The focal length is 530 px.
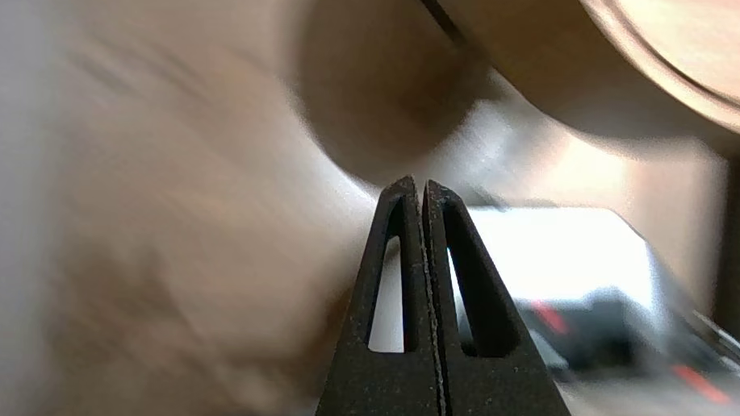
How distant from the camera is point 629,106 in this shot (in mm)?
386

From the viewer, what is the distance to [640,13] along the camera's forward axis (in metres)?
0.34

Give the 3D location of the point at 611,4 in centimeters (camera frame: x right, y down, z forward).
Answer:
(15.7, -13.3, 33.9)

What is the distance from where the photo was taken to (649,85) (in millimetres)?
350

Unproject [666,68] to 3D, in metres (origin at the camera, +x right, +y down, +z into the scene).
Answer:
(0.195, -0.092, 0.341)

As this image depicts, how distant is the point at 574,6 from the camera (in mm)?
350

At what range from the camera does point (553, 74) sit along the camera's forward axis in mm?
427

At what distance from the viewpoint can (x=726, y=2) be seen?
338 millimetres

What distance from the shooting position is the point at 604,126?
433mm

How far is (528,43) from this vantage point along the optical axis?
0.43 metres

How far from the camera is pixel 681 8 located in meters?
0.34

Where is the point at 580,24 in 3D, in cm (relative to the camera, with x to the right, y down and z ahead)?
(14.4, -12.6, 35.7)
